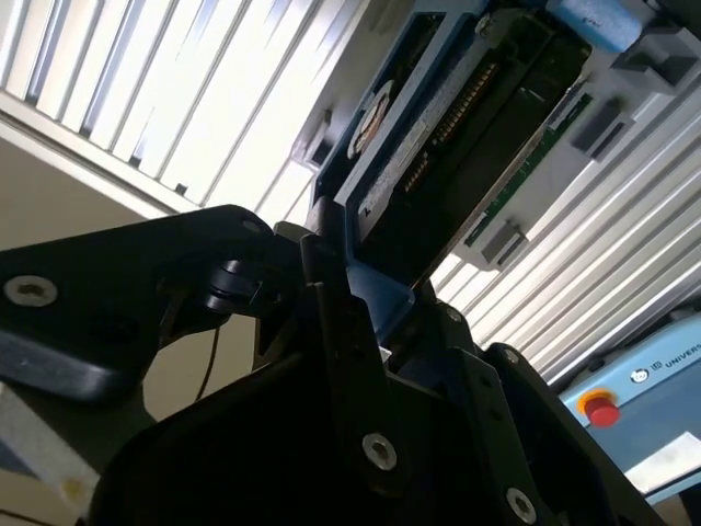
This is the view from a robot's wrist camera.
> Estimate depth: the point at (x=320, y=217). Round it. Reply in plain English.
The range from the camera to the point at (x=320, y=217) is 0.14 m.
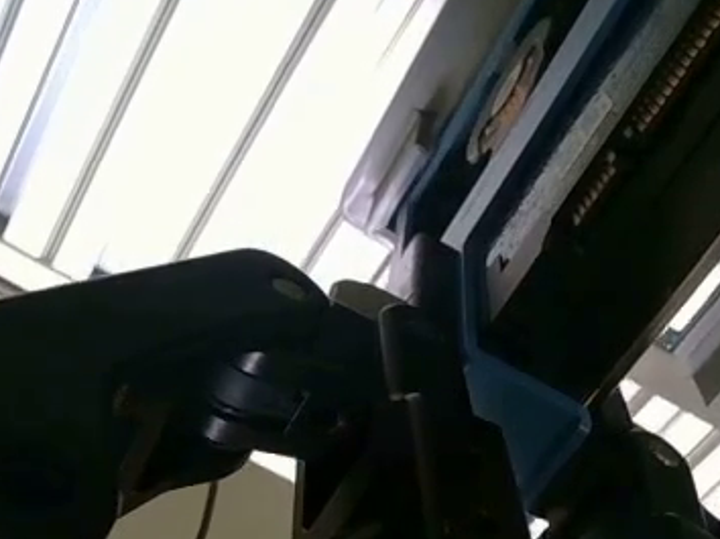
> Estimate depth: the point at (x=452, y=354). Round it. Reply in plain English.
The range from the camera to the point at (x=452, y=354) is 0.11 m.
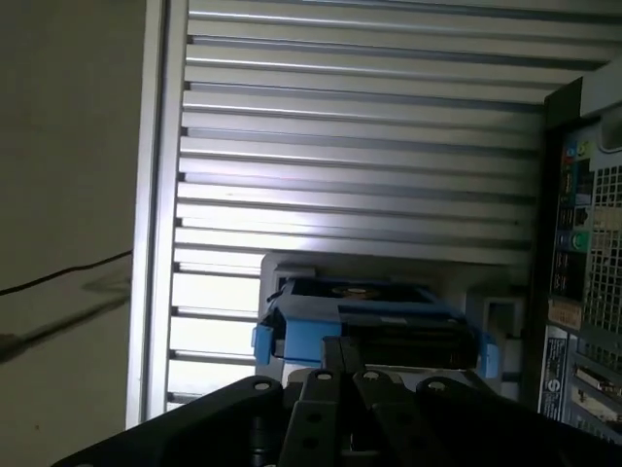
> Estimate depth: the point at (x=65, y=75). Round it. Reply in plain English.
The range from the camera to the point at (x=65, y=75) is 1.14 m.
